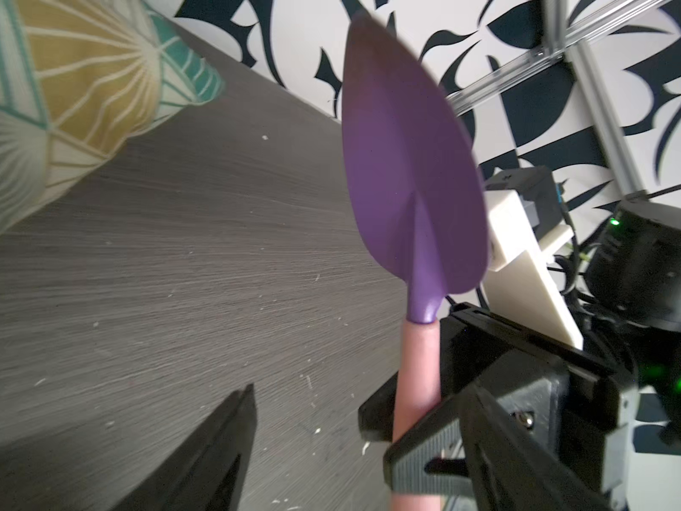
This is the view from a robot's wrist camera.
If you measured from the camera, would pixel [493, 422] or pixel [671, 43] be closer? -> pixel [493, 422]
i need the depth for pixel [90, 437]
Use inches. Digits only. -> 8.5
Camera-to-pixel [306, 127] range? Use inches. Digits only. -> 21.6
